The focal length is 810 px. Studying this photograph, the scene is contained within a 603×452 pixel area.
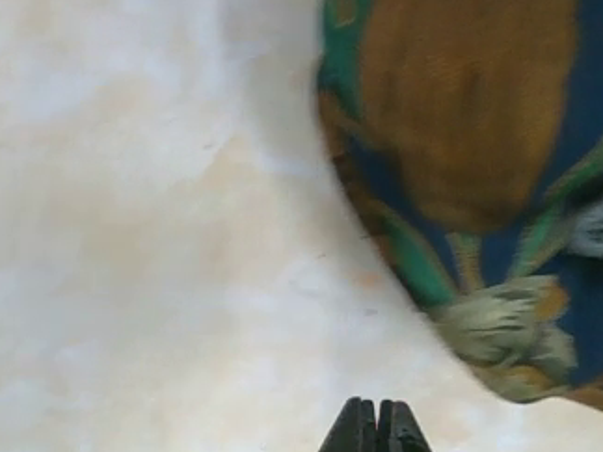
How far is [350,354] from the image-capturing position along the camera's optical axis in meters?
0.20

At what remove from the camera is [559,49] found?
0.433 ft

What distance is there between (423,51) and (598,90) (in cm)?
3.0

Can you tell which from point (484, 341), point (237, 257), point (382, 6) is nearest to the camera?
point (382, 6)

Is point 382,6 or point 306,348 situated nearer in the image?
point 382,6

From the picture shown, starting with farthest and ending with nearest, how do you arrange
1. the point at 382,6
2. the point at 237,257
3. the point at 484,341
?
the point at 237,257 → the point at 484,341 → the point at 382,6

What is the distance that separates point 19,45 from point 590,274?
12.9 cm

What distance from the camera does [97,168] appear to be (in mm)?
182

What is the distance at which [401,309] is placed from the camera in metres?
0.20

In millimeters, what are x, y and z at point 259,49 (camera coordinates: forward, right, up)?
(183, -9, 38)

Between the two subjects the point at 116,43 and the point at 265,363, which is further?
the point at 265,363

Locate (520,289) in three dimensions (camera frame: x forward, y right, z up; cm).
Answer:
(16.2, 4.5, -1.3)

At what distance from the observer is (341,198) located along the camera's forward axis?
0.19 meters

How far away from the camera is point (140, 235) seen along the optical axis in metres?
0.19

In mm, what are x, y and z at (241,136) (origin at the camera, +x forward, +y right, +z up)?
(186, -13, 20)

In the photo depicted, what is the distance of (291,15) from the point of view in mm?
182

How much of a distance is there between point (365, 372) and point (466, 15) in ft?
0.33

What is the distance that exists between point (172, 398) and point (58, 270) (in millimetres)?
41

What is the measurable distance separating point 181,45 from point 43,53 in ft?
0.09

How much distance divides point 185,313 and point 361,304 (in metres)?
0.04

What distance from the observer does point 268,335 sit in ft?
0.65

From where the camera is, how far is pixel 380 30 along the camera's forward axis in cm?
14.4

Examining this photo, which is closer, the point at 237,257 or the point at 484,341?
the point at 484,341
